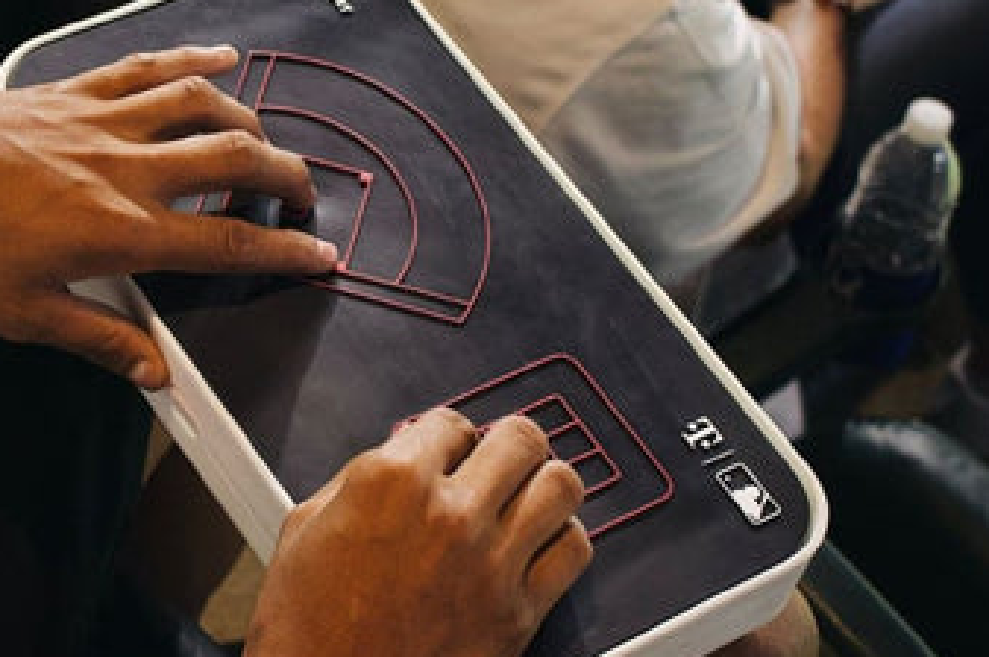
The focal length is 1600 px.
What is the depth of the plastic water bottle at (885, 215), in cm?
142.2
